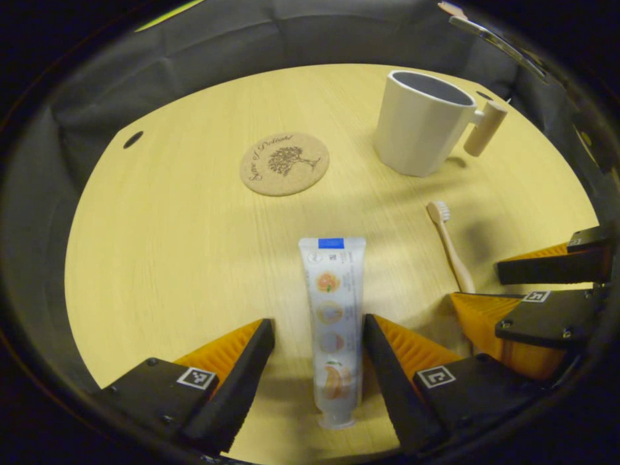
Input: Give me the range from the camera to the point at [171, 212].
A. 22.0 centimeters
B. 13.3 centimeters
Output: A. 22.0 centimeters
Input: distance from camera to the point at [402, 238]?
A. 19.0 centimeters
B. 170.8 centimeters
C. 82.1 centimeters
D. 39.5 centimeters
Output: A. 19.0 centimeters
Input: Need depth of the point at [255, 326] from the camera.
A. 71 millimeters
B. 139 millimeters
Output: B. 139 millimeters
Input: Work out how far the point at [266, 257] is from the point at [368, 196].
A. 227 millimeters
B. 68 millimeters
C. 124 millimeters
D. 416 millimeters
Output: C. 124 millimeters
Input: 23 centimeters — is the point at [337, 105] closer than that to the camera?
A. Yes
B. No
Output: B. No
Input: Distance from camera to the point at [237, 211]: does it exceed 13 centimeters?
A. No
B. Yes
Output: B. Yes
